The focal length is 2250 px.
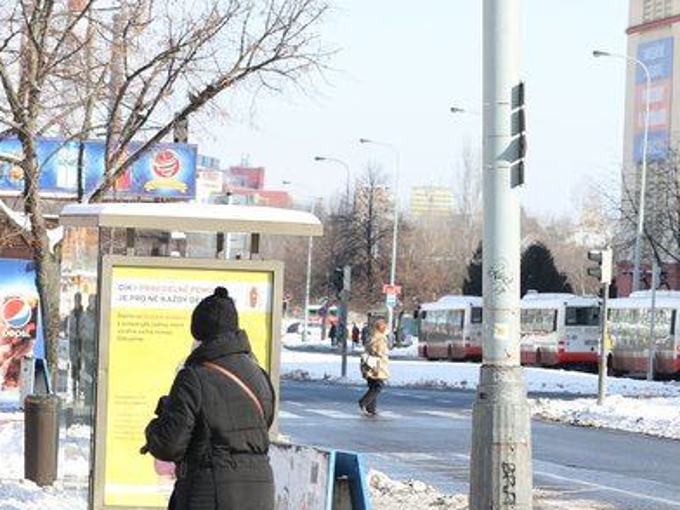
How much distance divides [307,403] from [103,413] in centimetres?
2787

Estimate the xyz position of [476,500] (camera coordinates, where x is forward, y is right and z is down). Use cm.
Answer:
(1453, 88, 159)

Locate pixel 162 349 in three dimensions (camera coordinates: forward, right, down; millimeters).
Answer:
(16169, -1262, 676)

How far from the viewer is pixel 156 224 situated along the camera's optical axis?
15.8 metres

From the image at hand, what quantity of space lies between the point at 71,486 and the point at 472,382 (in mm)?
39031

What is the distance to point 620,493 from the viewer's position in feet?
75.3

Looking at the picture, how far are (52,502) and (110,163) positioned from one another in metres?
11.1

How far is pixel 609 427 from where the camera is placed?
37643 millimetres

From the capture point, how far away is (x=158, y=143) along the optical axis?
2942 centimetres

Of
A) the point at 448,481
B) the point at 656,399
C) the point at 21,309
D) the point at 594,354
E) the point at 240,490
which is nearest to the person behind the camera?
the point at 240,490

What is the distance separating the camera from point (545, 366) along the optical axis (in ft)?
260

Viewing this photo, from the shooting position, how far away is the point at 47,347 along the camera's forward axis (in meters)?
24.9

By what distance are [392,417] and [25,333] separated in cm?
712

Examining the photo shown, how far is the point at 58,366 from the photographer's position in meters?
23.3

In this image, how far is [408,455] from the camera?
1111 inches

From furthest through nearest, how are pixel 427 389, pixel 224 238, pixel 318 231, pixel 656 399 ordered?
pixel 427 389, pixel 656 399, pixel 224 238, pixel 318 231

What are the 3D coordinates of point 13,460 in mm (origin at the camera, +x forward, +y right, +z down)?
(23091, -3304, 2088)

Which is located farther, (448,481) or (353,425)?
(353,425)

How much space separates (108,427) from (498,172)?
364 cm

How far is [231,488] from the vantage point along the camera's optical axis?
905 cm

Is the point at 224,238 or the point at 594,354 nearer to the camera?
the point at 224,238

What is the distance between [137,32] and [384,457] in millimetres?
6039

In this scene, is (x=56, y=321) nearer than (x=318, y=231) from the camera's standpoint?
No
